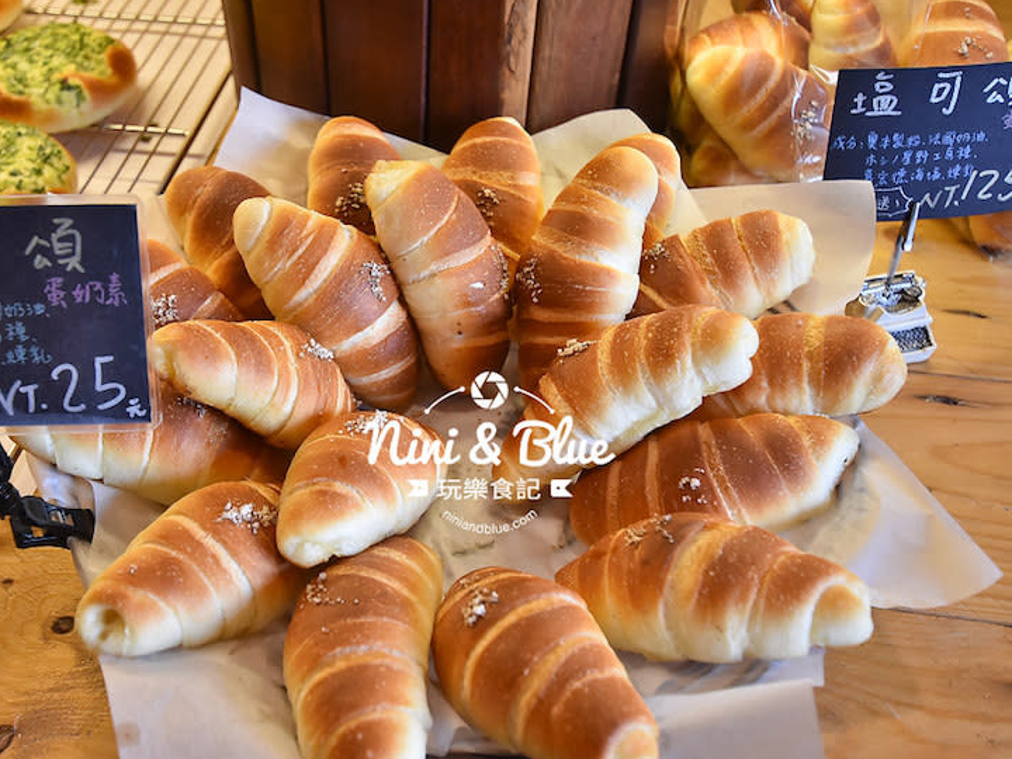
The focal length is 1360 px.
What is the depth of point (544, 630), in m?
0.475
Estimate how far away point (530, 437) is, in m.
0.570
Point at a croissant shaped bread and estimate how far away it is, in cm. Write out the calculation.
Location: (716, 591)
Edge pixels: (558, 574), (870, 610)
Size in the image = √((870 - 558)² + (610 - 574)²) = 314 px
Physical size ≈ 11.3 cm
Distance from the camera = focal length · physical size / size in the image = 1360 · 11.3 / 314 = 48.9 cm
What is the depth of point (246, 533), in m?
0.524
